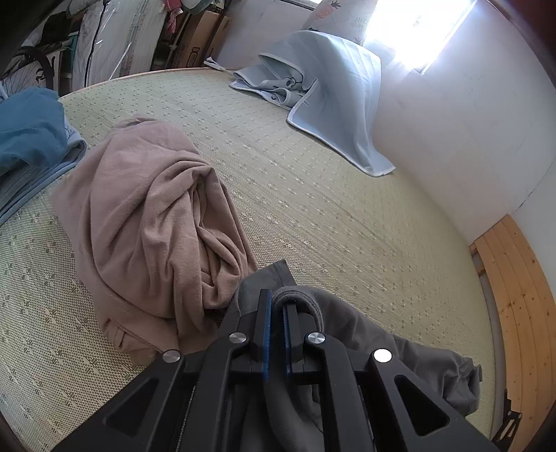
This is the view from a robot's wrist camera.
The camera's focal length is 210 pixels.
Could you tell me how far apart the beige garment near [149, 223] and the point at [307, 133] really are? Tell me briefly. -> Around 23.2 inches.
How far is the beige garment near [149, 223] from where the picture was taken? Tell me briefly. -> Roughly 5.5 inches from the viewpoint.
Would the point at [208, 291] be farther from the viewpoint than the point at [307, 133]? -> No
Say how much deeper the woven mat near [313, 216] sits than the point at [182, 342]. Tell me briefly. -> by 7.9 inches
Estimate the true distance between the point at [182, 342] and the woven mat near [313, 216]. Tell me briefly. -> About 10.9 inches.
How much farther away does the point at [306, 127] sit than the point at [245, 191]? Tell me briefly. -> Roughly 11.8 inches farther from the camera.
Of the light blue blanket near [327, 94] and the point at [308, 305], which lies nearer to the camera? Tell me briefly. -> The point at [308, 305] sits closer.
